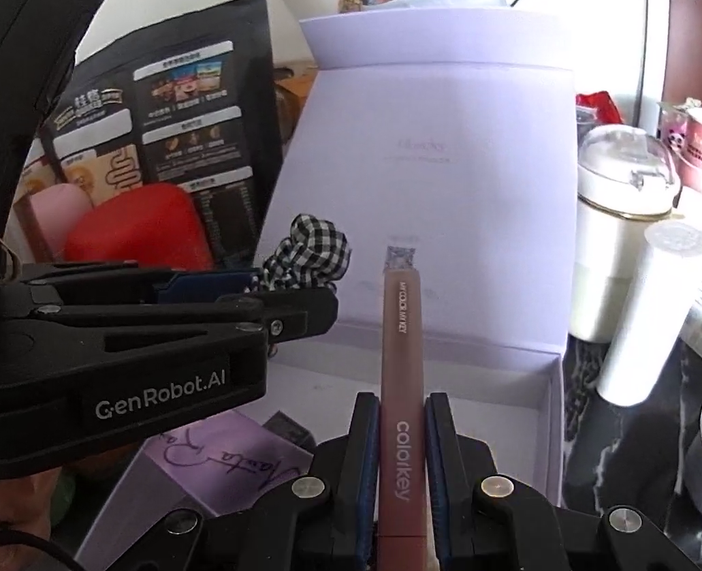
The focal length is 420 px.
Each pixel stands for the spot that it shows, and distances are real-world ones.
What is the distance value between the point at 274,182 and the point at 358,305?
0.436 feet

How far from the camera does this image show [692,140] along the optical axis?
25.6 cm

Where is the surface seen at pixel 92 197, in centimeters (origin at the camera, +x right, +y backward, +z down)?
(-22.2, -30.5, -7.4)

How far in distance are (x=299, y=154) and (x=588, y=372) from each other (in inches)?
11.15

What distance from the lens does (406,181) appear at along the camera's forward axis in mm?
284

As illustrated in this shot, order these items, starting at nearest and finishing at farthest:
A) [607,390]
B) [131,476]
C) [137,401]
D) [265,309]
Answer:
[137,401] → [265,309] → [131,476] → [607,390]

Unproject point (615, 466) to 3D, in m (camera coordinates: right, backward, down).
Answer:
(0.167, -0.212, 0.117)

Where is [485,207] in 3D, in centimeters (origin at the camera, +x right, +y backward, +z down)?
(8.7, -25.9, -5.1)

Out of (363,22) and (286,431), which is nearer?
(286,431)

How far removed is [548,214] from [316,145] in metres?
0.183

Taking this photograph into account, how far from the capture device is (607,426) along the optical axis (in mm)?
237

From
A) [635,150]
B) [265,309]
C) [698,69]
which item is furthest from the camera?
[698,69]

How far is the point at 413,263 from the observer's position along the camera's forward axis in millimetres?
266

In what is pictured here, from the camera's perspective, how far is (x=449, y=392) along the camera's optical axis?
0.274m

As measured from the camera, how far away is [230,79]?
0.283 m

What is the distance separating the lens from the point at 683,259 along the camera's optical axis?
17.4 centimetres

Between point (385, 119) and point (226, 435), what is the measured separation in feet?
0.811

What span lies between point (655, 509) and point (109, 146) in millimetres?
477

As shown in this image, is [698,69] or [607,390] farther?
[698,69]

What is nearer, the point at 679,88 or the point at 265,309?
the point at 265,309

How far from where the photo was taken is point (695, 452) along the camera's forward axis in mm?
172

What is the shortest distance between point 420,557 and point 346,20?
1.148ft

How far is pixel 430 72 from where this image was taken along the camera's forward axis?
0.307 meters
